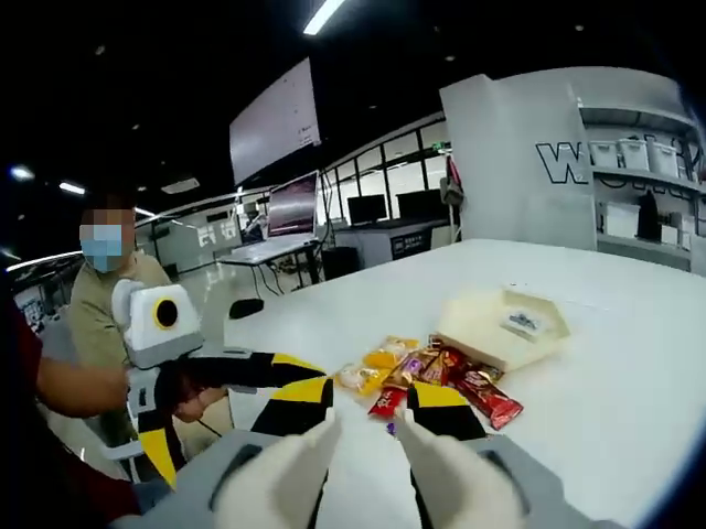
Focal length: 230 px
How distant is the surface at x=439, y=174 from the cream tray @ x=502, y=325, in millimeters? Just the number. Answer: 3688
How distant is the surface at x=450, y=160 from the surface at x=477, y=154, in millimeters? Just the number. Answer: 340
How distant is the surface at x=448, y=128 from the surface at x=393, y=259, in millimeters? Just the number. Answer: 1870
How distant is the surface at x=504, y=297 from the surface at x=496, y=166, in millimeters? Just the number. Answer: 2501
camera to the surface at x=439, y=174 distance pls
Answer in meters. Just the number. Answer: 3.425
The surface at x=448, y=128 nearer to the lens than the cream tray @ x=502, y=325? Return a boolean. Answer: false
